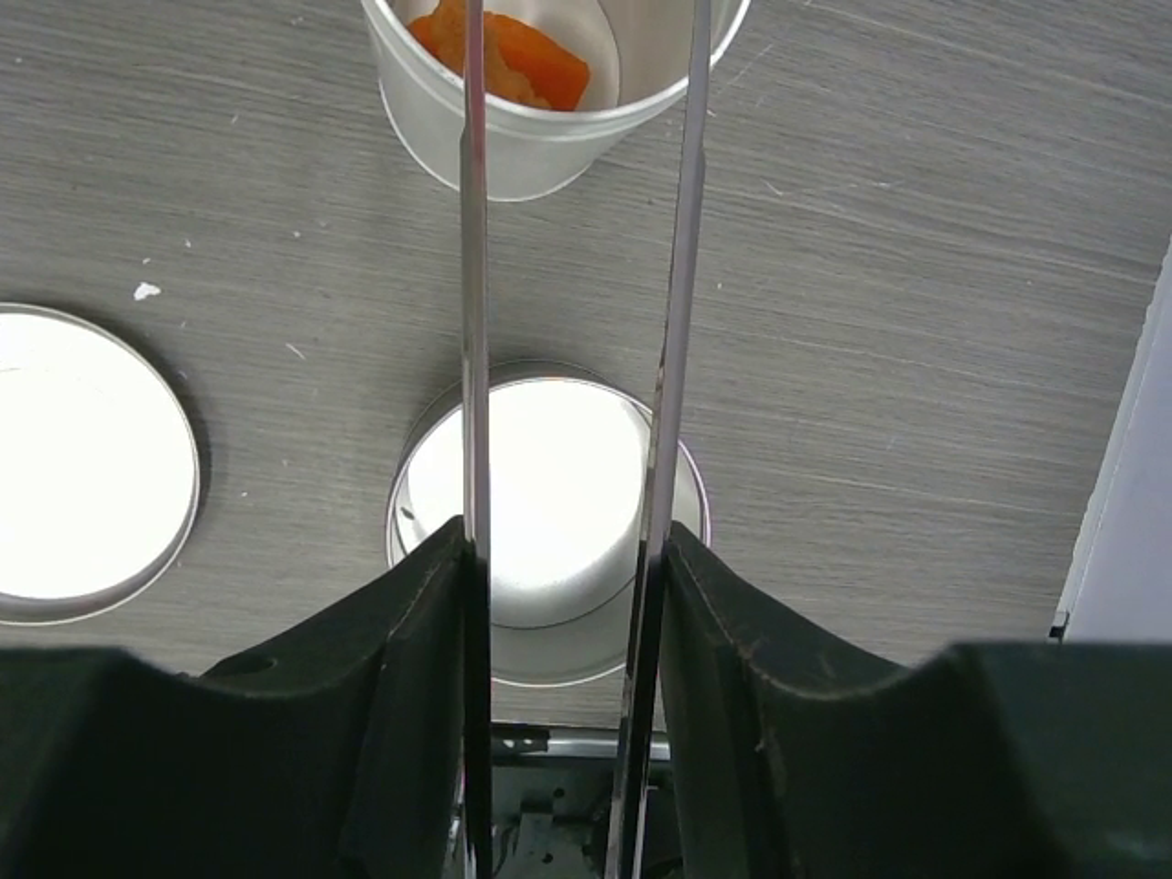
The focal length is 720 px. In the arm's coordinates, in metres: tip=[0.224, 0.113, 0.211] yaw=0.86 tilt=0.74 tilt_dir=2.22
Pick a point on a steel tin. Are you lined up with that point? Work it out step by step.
Steel tin: pixel (542, 552)
Where the gripper would land if it went straight down: (494, 422)
Error right in the picture ~ 0.023 m
Error up in the picture ~ -0.066 m
Picture right, in the arm's axes = (cos(yaw), sin(yaw)) = (cos(0.86), sin(0.86)) = (0.652, 0.758)
Picture up, in the arm's axes = (-sin(yaw), cos(yaw)) = (-0.758, 0.652)
Move = error right * picture right + error up * picture up = 0.023 * (0.652, 0.758) + (-0.066) * (-0.758, 0.652) = (0.065, -0.026) m
Target = tip + move = (0.224, 0.113) + (0.065, -0.026) = (0.289, 0.087) m
Distance to move = sqrt(0.065**2 + (-0.026)**2) = 0.070 m
Lined up (within 0.02 m)? 0.070 >= 0.02, so no
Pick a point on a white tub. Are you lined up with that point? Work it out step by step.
White tub: pixel (550, 119)
Where the gripper would land if it went straight down: (494, 422)
Error right in the picture ~ 0.005 m
Error up in the picture ~ 0.095 m
Picture right, in the arm's axes = (cos(yaw), sin(yaw)) = (cos(0.86), sin(0.86)) = (0.652, 0.758)
Picture up, in the arm's axes = (-sin(yaw), cos(yaw)) = (-0.758, 0.652)
Move = error right * picture right + error up * picture up = 0.005 * (0.652, 0.758) + 0.095 * (-0.758, 0.652) = (-0.069, 0.066) m
Target = tip + move = (0.224, 0.113) + (-0.069, 0.066) = (0.155, 0.179) m
Distance to move = sqrt((-0.069)**2 + 0.066**2) = 0.095 m
Lined up (within 0.02 m)? 0.095 >= 0.02, so no
